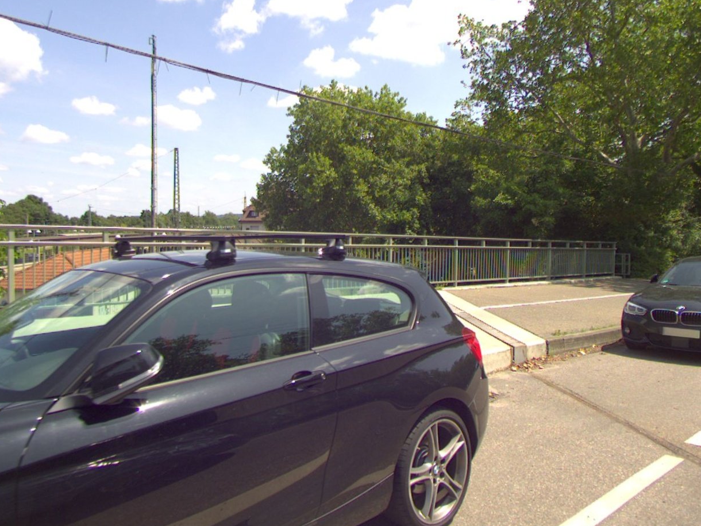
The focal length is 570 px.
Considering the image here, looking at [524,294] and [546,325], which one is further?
[524,294]

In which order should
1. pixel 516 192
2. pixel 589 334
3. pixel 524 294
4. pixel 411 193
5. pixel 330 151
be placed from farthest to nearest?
pixel 330 151 → pixel 411 193 → pixel 516 192 → pixel 524 294 → pixel 589 334

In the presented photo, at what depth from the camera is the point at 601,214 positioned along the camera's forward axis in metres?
25.3

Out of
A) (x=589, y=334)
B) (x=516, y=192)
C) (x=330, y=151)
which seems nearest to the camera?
(x=589, y=334)

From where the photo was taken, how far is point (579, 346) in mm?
8669

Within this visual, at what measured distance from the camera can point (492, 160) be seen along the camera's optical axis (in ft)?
83.4

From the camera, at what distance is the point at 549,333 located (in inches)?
336

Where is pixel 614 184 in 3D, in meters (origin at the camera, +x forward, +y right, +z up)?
(23.69, 10.33, 3.03)

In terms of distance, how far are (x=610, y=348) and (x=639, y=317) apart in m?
0.60

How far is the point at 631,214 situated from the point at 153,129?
4336cm

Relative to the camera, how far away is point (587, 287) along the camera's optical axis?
1665cm

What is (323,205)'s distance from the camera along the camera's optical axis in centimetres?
4901

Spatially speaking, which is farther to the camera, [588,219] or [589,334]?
[588,219]

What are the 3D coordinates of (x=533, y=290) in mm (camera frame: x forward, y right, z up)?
(14838, 4513, -648)

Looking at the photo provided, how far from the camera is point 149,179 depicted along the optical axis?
53.2m

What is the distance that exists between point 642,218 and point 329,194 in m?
29.6

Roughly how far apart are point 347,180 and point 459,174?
2618 centimetres

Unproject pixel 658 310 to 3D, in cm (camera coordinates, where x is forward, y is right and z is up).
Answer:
(849, 426, -62)

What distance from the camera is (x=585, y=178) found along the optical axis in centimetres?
2592

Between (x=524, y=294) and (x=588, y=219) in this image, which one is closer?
(x=524, y=294)

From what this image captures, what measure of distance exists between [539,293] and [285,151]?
1586 inches

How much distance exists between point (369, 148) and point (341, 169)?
2.96 m

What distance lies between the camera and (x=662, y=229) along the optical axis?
26474 mm
